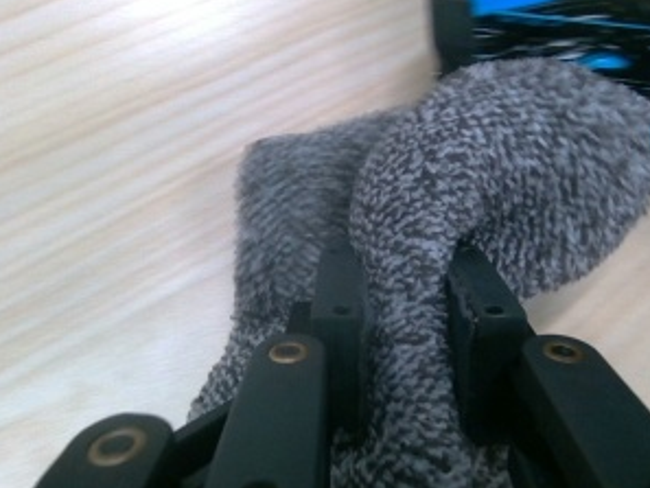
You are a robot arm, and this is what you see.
Could you estimate how much farther the point at (292,40) is from the camera than the point at (607,99)? -> approximately 7.6 centimeters
Could you estimate how much farther the point at (36,250) is from the camera than the grey knitted sock at (502,171)? -> approximately 4.7 centimeters
Could you estimate how much farther the point at (211,222) is from the camera than the point at (447,132)? -> approximately 5.2 centimeters
How far off is the point at (370,335) from whoever took this picture? -> approximately 7.2 centimeters
Give me the range from the camera to the point at (33,64). -> approximately 14.6 centimeters
Q: distance between the point at (607,99) and the grey knitted sock at (502,171)? -> approximately 2.4 centimeters
